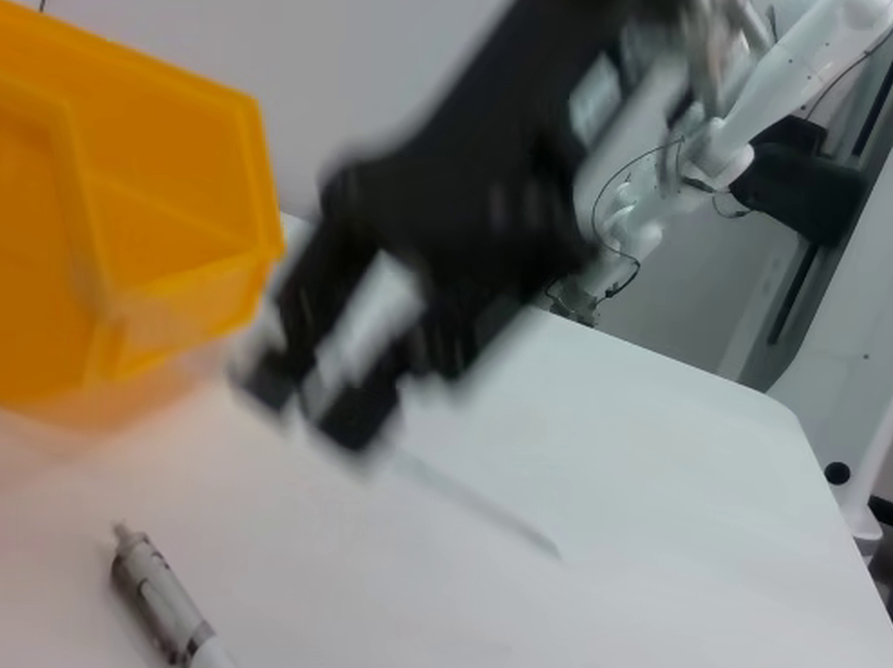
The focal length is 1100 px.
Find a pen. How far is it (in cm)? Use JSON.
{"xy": [163, 602], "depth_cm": 30.8}
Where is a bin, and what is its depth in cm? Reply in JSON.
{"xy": [18, 235], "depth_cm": 37.3}
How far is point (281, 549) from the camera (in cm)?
37.2
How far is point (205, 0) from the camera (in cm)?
80.1
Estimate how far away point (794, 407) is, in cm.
192.1
